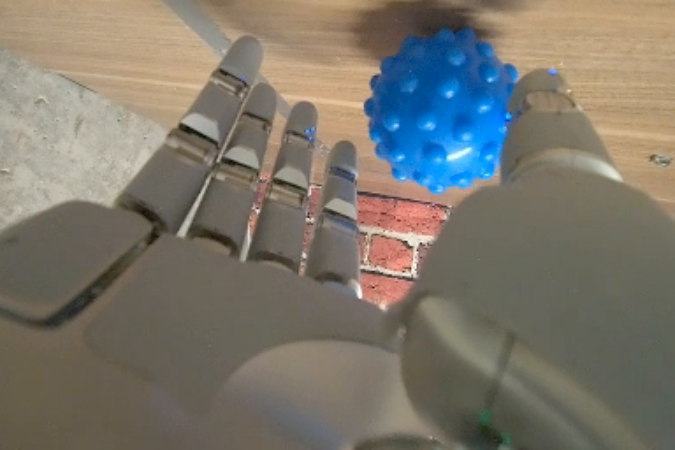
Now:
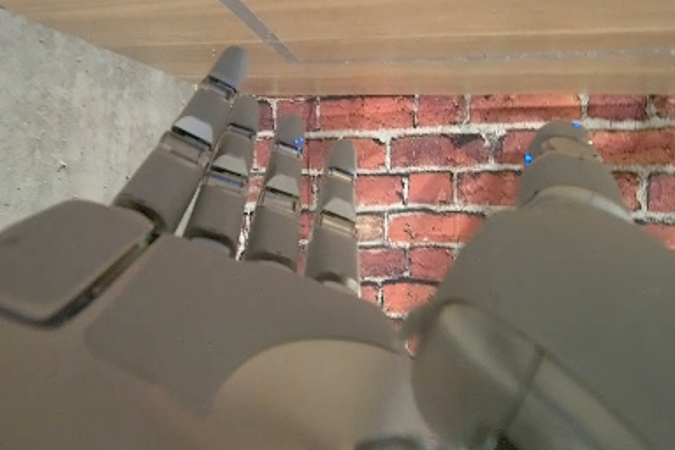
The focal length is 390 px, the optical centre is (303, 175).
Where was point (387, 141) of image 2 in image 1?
[415, 246]
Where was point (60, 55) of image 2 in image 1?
[131, 132]
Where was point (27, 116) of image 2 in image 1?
[92, 185]
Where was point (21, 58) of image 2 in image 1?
[99, 135]
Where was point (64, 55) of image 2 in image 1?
[134, 133]
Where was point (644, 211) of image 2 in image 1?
out of view
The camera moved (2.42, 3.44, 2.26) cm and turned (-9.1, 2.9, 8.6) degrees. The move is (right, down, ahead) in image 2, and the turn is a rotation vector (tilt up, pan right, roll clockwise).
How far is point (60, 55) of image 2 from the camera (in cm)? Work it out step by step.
In image 1: (131, 132)
Lens distortion: small, but non-square pixels can throw off triangulation
Depth by eye: about 42.4 cm
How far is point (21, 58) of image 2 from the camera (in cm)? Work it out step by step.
In image 1: (99, 135)
Lens distortion: small, but non-square pixels can throw off triangulation
Depth by eye: about 38.1 cm
